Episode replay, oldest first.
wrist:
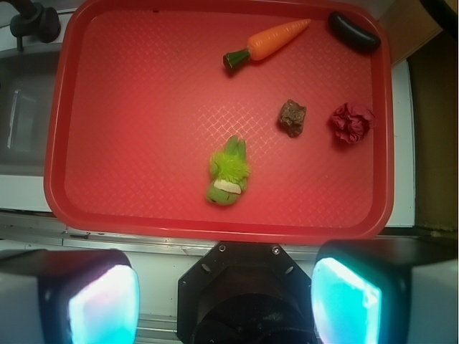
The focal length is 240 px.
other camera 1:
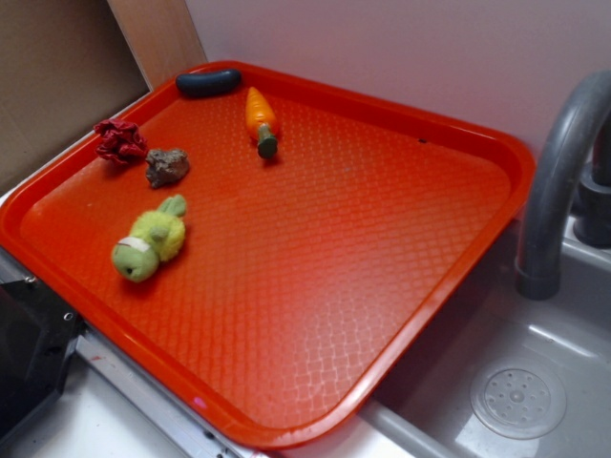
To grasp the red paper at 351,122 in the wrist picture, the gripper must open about 43mm.
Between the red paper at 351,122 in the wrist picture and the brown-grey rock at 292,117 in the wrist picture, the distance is 65mm.
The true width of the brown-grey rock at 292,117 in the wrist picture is 29mm.
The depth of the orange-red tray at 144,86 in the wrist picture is 288mm.
